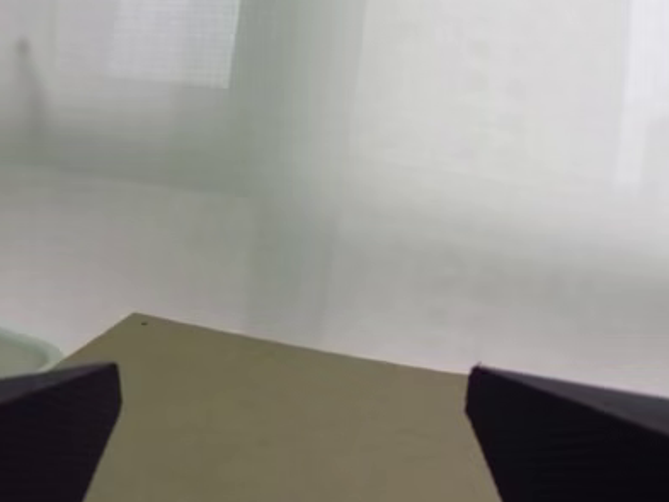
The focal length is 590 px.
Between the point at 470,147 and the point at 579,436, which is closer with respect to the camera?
the point at 579,436

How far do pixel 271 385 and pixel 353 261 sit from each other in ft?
0.569

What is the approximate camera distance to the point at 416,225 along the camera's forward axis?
0.593m

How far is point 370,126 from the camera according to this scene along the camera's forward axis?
22.76 inches

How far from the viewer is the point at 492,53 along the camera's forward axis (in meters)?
0.558

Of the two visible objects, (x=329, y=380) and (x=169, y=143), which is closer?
(x=329, y=380)

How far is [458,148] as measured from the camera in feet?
1.894

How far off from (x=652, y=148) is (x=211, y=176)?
47.5 centimetres

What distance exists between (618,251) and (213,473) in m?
0.472

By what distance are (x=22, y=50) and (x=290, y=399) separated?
490mm

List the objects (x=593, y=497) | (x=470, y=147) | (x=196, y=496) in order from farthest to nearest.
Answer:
(x=470, y=147) > (x=196, y=496) > (x=593, y=497)

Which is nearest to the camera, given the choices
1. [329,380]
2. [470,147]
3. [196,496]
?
[196,496]

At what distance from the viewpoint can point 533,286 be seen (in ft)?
1.953

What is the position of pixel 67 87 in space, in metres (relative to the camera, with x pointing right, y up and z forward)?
(-0.294, 0.181, 0.585)

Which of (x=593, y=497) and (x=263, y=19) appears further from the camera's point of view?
(x=263, y=19)

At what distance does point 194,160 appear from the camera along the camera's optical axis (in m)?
0.592

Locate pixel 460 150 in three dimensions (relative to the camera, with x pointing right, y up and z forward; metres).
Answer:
(0.128, 0.100, 0.578)

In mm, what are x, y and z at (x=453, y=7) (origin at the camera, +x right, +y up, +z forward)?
(124, 245, 551)

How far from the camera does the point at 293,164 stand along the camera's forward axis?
0.588 metres

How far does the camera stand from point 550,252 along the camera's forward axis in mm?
589

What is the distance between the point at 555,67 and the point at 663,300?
284 millimetres

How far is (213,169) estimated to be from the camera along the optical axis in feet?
1.946

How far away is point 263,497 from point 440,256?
1.116 ft
